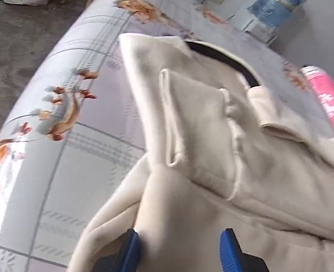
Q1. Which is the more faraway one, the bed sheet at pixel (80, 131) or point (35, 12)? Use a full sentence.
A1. Ranking the bed sheet at pixel (80, 131) and point (35, 12) by depth, the farther comes out as point (35, 12).

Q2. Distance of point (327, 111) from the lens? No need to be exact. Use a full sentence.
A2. Point (327, 111) appears at a camera distance of 0.63 m.

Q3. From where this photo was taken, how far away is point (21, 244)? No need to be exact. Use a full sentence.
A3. Point (21, 244) appears at a camera distance of 0.11 m.

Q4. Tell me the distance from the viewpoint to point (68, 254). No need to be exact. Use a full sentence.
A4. Along the camera's viewing axis, point (68, 254) is 0.12 m out.

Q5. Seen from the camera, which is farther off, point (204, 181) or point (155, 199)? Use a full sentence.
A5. Ranking point (204, 181) and point (155, 199) by depth, the farther comes out as point (204, 181).

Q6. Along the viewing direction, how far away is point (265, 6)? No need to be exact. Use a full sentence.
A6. Looking through the camera, point (265, 6) is about 1.49 m away.

